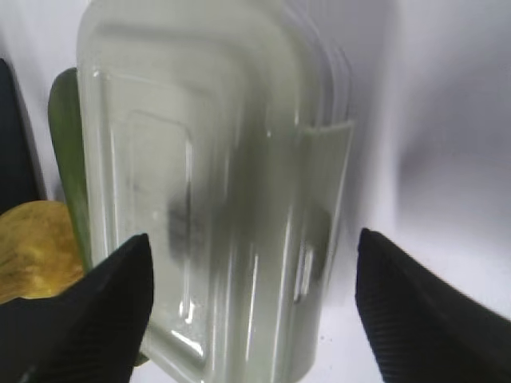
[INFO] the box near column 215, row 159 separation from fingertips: 3.5 cm
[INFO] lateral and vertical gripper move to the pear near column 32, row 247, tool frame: 13.5 cm left / 6.8 cm down
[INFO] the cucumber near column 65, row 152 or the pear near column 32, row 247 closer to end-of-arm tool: The cucumber
